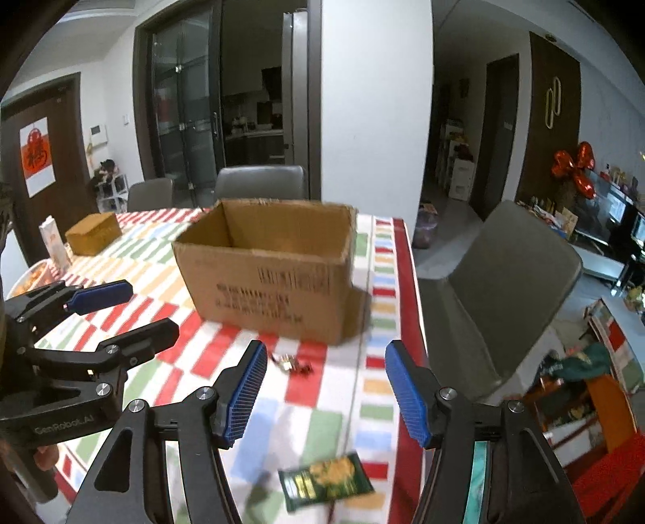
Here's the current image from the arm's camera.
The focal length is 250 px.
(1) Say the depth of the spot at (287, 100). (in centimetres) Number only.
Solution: 134.4
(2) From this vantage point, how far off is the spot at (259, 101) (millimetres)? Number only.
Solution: 3016
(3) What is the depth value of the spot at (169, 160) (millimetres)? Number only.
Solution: 1597
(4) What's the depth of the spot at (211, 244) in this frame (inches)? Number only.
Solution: 14.9
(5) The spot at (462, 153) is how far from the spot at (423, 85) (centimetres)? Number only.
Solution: 244.2
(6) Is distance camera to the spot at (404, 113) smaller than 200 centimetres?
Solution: Yes
